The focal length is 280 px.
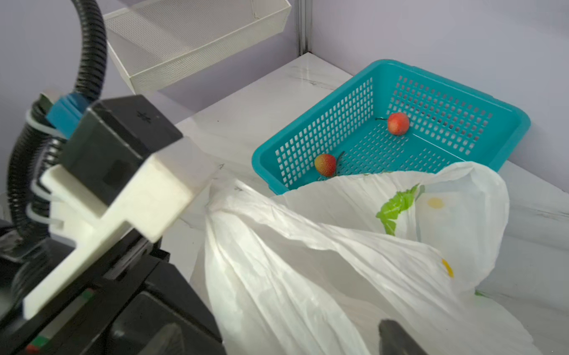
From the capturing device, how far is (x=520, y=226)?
1.424 feet

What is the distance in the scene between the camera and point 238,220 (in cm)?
12.4

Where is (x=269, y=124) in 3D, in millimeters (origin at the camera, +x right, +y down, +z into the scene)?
(-34, -109, 617)

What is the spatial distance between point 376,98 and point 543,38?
24.5 centimetres

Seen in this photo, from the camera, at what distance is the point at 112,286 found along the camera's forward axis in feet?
0.43

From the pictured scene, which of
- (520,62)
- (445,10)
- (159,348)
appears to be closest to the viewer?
(159,348)

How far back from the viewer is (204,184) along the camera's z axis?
0.11 metres

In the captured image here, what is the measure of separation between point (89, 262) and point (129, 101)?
0.06 m

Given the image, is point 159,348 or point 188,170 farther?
point 188,170

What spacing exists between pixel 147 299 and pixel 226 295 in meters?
0.04

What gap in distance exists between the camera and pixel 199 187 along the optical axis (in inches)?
3.96

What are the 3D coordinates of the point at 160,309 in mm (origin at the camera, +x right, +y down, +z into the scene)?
(-59, 58, 132)

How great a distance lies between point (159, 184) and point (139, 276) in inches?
2.84

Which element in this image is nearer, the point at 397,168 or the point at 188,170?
the point at 188,170

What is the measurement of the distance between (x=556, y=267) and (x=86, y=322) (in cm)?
53.5

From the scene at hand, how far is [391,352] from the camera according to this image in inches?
3.16

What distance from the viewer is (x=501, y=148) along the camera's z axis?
0.39m

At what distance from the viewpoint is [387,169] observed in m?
0.51

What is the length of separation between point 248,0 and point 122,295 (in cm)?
61.3

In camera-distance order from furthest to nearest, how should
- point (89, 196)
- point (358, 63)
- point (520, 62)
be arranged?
1. point (358, 63)
2. point (520, 62)
3. point (89, 196)

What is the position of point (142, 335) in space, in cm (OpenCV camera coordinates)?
(-6.1, 6.3, 12.0)

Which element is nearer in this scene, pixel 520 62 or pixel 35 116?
pixel 35 116

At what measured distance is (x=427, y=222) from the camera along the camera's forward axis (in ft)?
0.66
